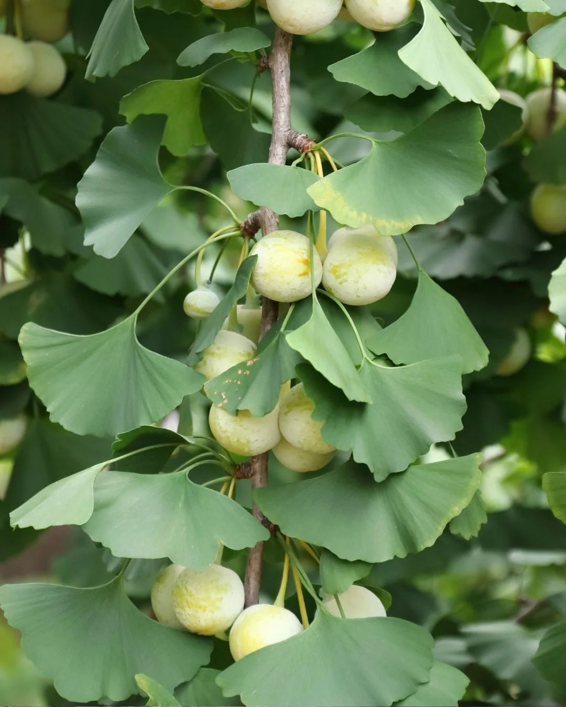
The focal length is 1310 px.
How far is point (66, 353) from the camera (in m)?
0.456
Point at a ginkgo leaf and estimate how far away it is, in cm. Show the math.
Position in the image: (374, 507)
Edge pixels: (270, 519), (474, 492)
Span in the image = √((474 - 270)² + (519 - 492)²) = 206 px
Physical span ≈ 6.6 cm
Distance = focal length · physical span / span in the image = 1310 · 6.6 / 206 = 42.0 cm
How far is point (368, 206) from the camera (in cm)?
41.8
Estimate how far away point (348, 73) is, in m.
0.439
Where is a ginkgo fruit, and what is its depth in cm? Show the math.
Position in the image: (359, 266)
Edge pixels: (347, 304), (373, 227)
Span in the image = √((373 - 347)² + (304 - 227)²) = 81 px
Physical span ≈ 2.7 cm
Distance = focal length · physical span / span in the image = 1310 · 2.7 / 81 = 43.7 cm
